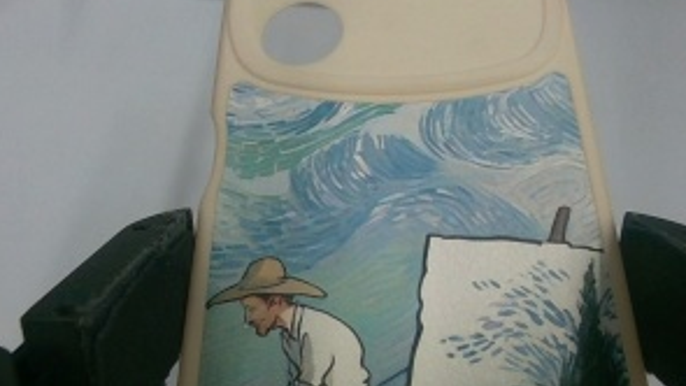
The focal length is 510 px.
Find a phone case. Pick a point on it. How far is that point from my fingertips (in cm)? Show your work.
Where the fingertips would meet: pixel (406, 233), depth ≈ 11.2 cm
Phone case: pixel (410, 345), depth ≈ 7.3 cm
Ahead = object depth − fingertip depth = 7.3 − 11.2 = -3.9 cm
Right of the fingertips ≈ -0.3 cm
Down from the fingertips ≈ 1.4 cm
Distance = √(ahead² + right² + down²) = √((-3.9)² + (-0.3)² + 1.4²) = 4.2 cm
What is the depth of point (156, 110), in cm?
24.3
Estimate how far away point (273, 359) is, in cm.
7.2
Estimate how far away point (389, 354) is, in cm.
7.3
